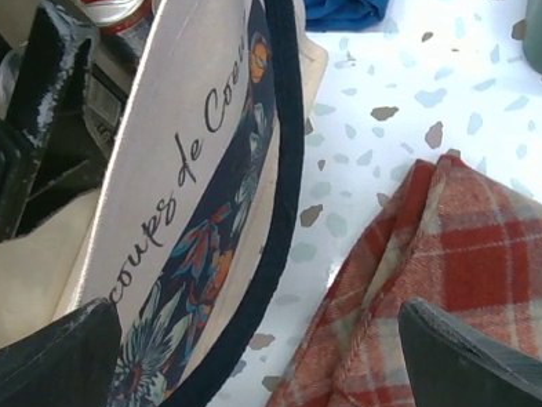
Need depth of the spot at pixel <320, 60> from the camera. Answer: 0.42 m
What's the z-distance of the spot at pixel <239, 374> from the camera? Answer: 0.37 m
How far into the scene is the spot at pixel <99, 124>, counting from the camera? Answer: 0.31 m
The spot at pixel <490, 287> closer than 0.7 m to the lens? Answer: yes
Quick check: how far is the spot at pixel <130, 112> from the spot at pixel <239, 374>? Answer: 0.27 m
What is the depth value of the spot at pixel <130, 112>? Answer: 0.15 m
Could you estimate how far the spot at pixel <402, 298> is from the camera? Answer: 0.32 m
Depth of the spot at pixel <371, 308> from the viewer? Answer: 0.32 m
